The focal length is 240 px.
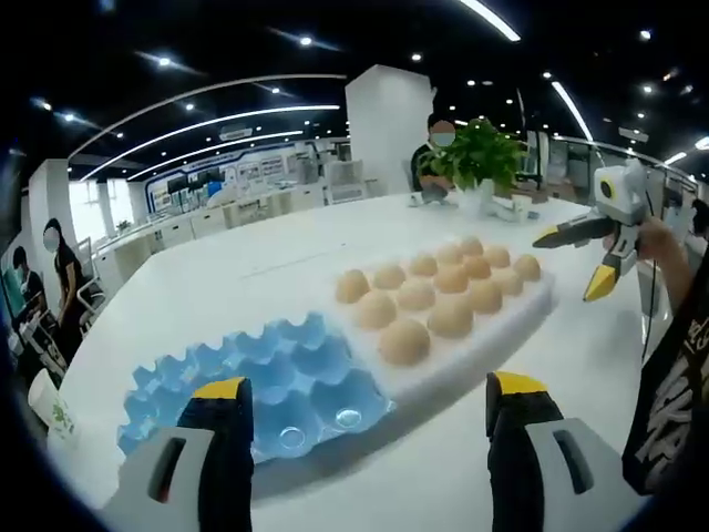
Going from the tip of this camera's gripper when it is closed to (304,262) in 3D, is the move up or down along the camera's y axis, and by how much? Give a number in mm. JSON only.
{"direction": "up", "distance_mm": 67}

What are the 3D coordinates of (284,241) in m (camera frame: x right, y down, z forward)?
(-0.220, -0.080, 0.616)

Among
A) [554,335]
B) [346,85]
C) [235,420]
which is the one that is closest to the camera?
[235,420]

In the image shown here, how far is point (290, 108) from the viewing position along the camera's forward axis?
150.15 inches

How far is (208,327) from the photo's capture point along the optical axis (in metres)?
0.273

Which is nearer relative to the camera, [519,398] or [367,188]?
[519,398]

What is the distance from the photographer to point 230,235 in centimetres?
78.3

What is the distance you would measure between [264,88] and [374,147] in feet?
7.886

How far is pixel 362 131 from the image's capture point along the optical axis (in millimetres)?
3279

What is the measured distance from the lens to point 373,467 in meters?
0.117

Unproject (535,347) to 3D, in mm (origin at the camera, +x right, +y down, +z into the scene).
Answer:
(183, 82, 192)

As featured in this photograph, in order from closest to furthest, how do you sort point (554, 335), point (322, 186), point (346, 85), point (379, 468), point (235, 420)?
point (235, 420)
point (379, 468)
point (554, 335)
point (322, 186)
point (346, 85)

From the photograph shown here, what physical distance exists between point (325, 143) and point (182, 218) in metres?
3.923

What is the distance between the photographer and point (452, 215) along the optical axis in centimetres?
73.2

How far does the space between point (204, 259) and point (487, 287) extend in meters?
0.671

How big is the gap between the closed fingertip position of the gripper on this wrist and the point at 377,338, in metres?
0.072

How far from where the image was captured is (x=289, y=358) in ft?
0.582

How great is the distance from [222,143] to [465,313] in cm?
598.8

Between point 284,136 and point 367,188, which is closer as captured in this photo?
point 367,188

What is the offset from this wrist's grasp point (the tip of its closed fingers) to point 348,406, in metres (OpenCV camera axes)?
(-0.008, 0.044, 0.019)

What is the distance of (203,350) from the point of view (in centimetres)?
18.5

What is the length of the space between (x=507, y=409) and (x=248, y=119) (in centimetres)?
589.4

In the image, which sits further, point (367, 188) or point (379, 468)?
point (367, 188)

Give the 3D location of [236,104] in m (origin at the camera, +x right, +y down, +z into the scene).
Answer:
(-2.447, -3.170, 3.170)

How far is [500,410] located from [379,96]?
143.98 inches

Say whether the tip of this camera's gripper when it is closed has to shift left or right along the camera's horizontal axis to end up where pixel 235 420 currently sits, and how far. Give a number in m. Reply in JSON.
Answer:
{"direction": "left", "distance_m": 0.045}

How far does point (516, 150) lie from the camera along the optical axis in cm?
59.3
